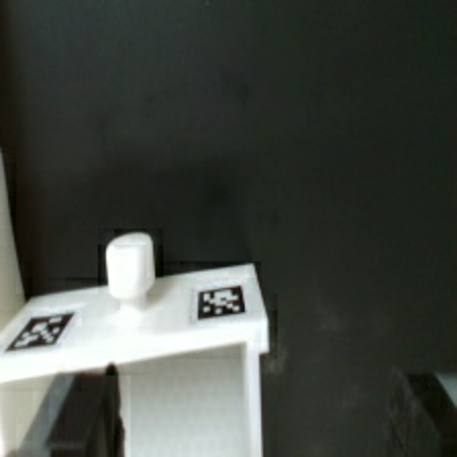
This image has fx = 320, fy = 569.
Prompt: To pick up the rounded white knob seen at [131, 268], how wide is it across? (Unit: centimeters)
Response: Probably around 1.9 cm.

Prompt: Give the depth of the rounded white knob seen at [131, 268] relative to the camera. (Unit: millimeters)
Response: The rounded white knob seen at [131, 268] sits about 132 mm away.

